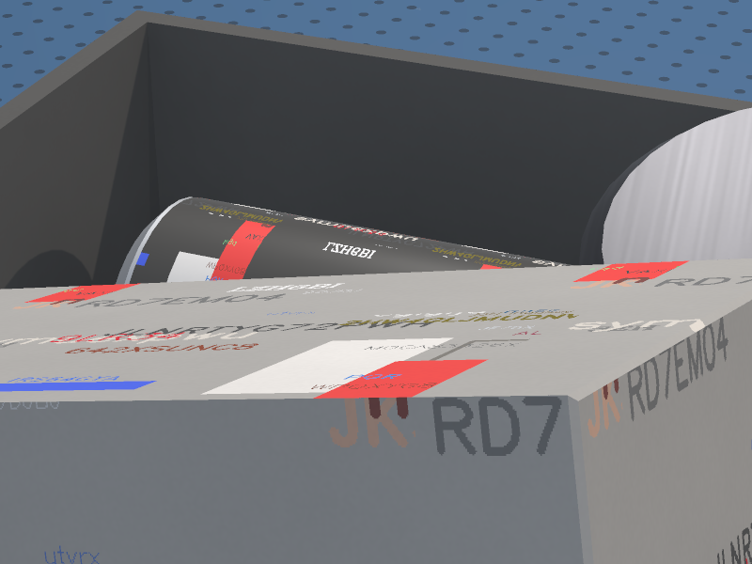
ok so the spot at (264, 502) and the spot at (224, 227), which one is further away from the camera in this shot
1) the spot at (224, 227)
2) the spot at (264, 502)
1

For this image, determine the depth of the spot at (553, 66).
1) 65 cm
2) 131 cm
1

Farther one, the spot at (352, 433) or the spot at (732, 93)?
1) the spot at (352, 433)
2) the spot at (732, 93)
2

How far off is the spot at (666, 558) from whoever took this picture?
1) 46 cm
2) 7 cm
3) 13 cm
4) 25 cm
4

